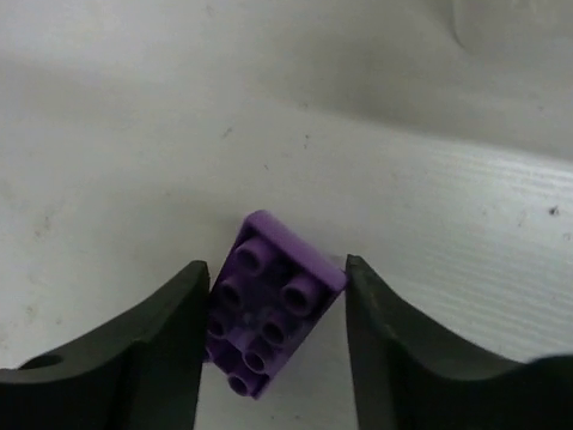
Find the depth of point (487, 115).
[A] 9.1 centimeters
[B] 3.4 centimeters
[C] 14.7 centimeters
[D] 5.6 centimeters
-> C
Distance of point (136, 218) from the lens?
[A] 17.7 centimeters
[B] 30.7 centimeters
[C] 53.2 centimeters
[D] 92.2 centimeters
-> A
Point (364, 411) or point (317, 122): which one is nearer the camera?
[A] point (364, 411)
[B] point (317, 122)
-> A
